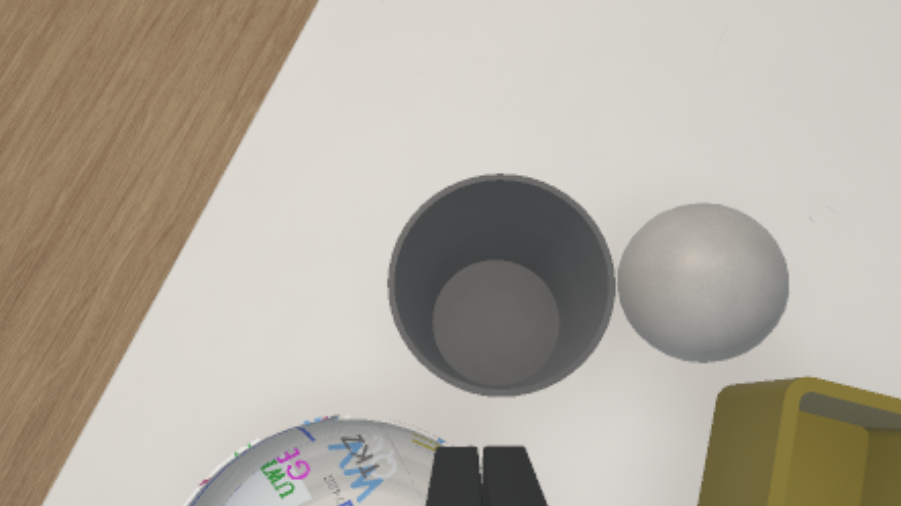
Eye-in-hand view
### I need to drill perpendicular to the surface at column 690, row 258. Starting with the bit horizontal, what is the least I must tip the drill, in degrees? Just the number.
66

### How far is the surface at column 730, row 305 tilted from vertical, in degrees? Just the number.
64

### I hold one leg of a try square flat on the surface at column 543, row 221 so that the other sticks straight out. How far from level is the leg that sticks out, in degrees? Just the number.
2

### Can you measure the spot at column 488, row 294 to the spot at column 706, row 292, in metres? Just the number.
0.102

